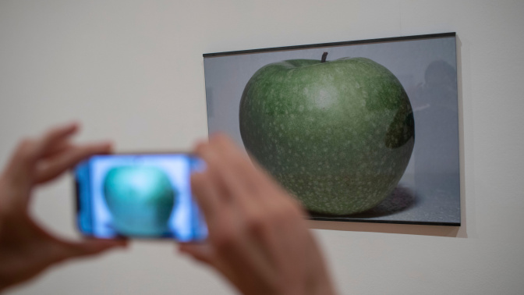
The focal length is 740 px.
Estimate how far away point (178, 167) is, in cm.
65.1
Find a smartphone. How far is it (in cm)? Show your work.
Pixel: (138, 197)
Endpoints: (76, 190), (196, 203)
Size in the image = sqrt((196 - 76)^2 + (203 - 190)^2) = 121 px
Actual size: about 10.6 cm
Depth = focal length * actual size / size in the image = 740 * 10.6 / 121 = 64.8 cm
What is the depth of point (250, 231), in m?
0.515
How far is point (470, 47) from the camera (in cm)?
95.8
